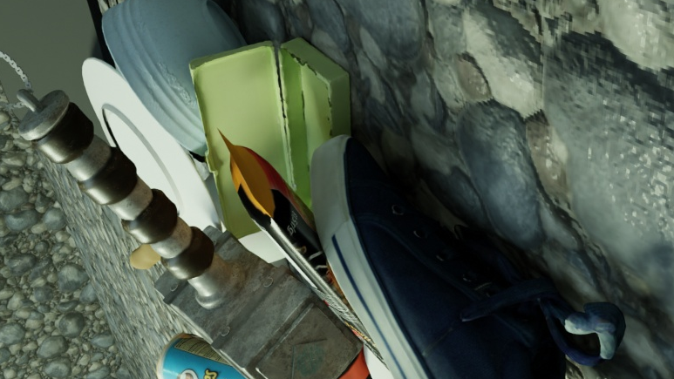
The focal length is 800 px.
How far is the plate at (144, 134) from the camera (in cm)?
73.9
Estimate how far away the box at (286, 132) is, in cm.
63.7
